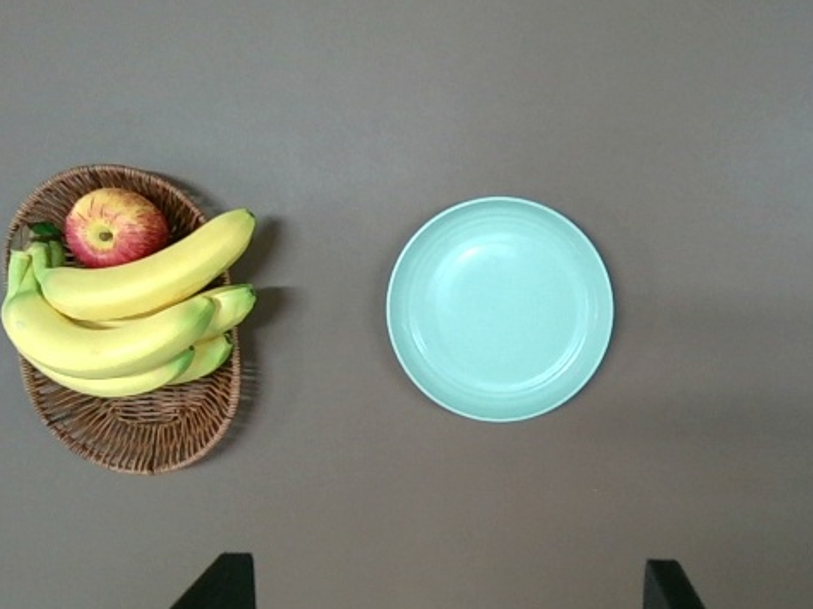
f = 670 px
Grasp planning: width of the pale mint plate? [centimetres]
roughly 19.8 cm

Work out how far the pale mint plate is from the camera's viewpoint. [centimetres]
roughly 60.2 cm

